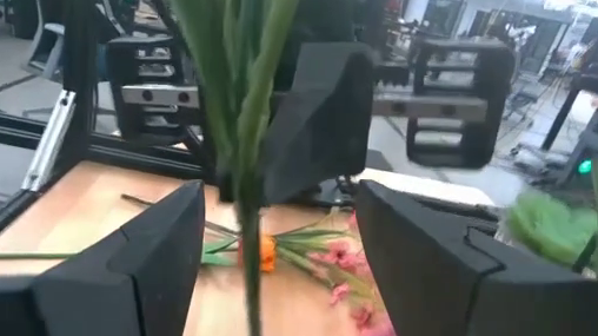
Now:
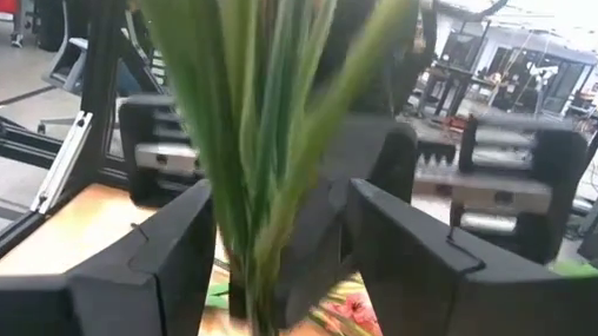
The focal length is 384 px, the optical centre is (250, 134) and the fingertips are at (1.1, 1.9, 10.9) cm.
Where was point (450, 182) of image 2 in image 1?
[403, 100]
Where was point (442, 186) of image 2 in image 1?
[397, 105]
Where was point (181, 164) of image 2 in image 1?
[166, 98]
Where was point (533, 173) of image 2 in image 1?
[475, 92]
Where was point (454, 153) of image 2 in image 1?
[408, 77]
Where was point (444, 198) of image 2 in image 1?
[400, 117]
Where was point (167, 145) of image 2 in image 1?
[152, 84]
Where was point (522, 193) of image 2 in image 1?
[463, 106]
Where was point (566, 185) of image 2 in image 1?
[500, 97]
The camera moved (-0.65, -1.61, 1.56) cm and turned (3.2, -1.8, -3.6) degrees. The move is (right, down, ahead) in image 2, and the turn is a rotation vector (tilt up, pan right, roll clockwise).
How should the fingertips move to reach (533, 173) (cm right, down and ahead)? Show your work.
Same point in image 1: (475, 92)
Lens distortion: small
Corrected for the turn = (475, 92) rotated by (-3.2, 1.8, 3.6) degrees = (492, 128)
Disparity in y = 128 - 173 = -45 px
Pixels from centre = 128 - 134 = -6 px
Depth = (focal length × move down - pixels from centre × move ahead) / disparity = (384 × (-1.61) - (-6) × 1.56) / (-45) = (-618.24 - (-9.36)) / (-45) = -608.88 / (-45) = 13.5 cm
Right of the camera ≈ 10.1 cm
Down from the camera ≈ 1.4 cm
Offset = (right, down, depth) - fingertips = (10.1, 1.4, 13.5) - (1.1, 1.9, 10.9) = (9.0, -0.5, 2.6) cm
Between the fingers? no
